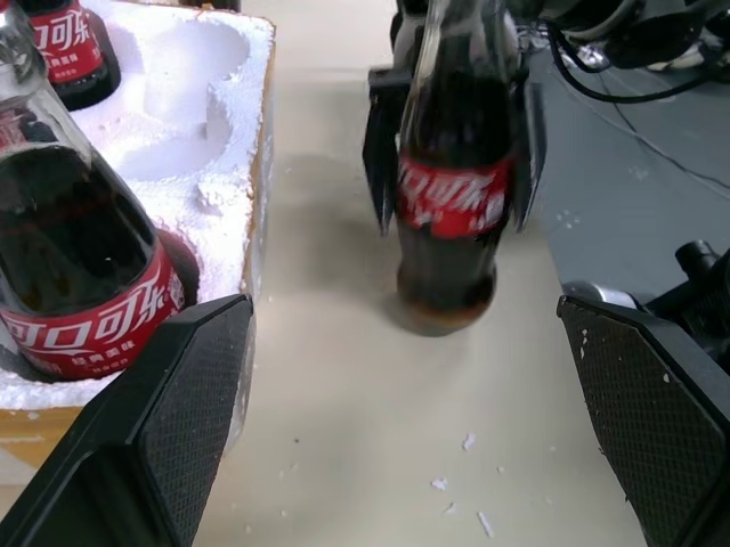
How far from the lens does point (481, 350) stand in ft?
0.848

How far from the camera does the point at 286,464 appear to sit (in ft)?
0.684

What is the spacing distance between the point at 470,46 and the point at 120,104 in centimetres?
19.5

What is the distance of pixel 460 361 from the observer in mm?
252

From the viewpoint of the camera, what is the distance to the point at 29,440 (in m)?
0.130

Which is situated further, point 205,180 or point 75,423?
point 205,180

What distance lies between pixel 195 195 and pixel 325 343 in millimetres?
110

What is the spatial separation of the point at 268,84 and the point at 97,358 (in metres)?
0.176

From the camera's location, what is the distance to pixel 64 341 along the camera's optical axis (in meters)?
0.126

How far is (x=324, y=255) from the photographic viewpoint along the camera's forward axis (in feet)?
0.941

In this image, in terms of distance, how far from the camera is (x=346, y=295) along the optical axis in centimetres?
27.1

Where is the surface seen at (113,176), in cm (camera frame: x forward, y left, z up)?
(12.5, 7.0, 2.8)

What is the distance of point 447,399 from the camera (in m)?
0.237

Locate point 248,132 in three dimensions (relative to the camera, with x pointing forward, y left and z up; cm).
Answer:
(20.7, 5.4, 6.6)

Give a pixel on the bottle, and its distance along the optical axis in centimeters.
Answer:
[454, 170], 17.9 centimeters

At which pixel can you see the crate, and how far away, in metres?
(193, 147), 0.229 metres

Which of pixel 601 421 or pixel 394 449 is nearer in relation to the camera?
pixel 601 421

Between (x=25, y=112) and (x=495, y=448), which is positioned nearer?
(x=25, y=112)

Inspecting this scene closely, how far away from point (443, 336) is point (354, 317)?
0.172 feet
